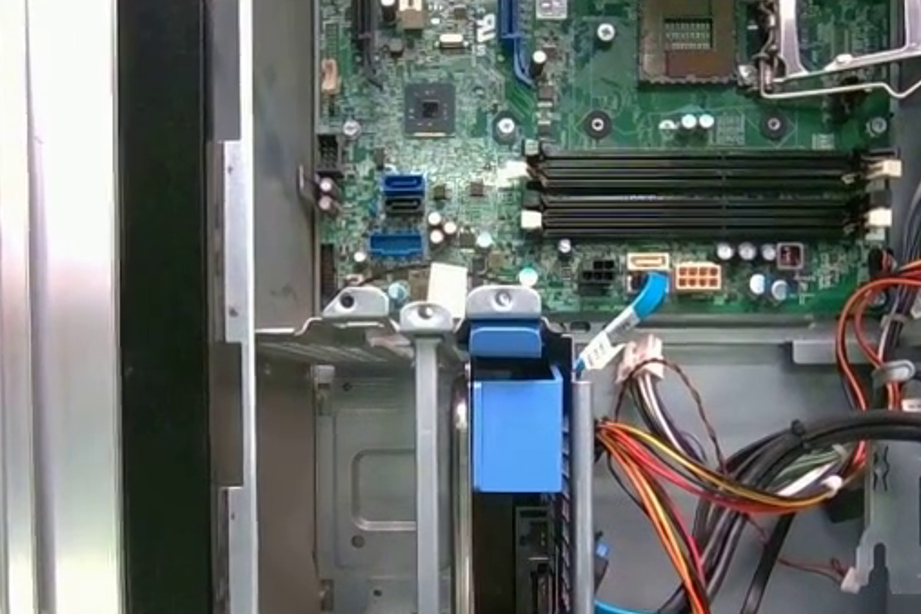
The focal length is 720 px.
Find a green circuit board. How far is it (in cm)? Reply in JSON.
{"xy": [444, 68], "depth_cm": 30.7}
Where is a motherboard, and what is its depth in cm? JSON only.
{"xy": [565, 133], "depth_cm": 30.7}
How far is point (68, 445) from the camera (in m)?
0.329
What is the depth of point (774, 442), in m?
0.271
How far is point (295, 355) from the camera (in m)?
0.258
